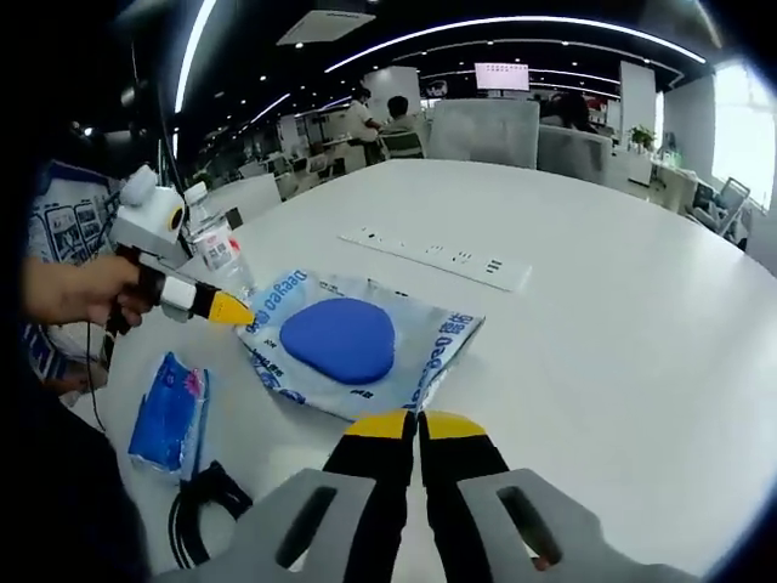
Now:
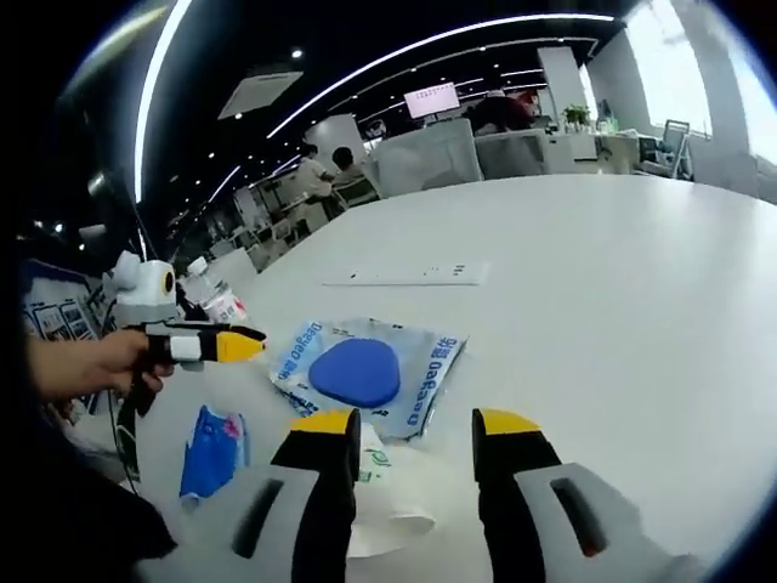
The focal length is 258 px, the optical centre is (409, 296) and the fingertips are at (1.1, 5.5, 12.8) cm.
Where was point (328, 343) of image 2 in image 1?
[312, 297]
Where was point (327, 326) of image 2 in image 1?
[313, 276]
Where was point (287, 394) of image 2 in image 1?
[250, 350]
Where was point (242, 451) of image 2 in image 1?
[199, 412]
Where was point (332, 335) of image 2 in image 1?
[318, 289]
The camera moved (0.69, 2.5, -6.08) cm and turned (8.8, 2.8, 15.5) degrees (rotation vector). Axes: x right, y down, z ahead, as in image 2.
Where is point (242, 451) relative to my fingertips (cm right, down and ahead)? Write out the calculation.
Match in image 1: (199, 412)
Lens distortion: too large to triangulate
Depth by eye ≈ 19.6 cm
Right of the camera ≈ -18.1 cm
Down from the camera ≈ 16.7 cm
From the fingertips = (right, down, depth) - fingertips = (-18.1, 16.7, 19.6) - (1.1, 5.5, 12.8) = (-19.2, 11.2, 6.8) cm
Would the fingertips close on that exact spot? no
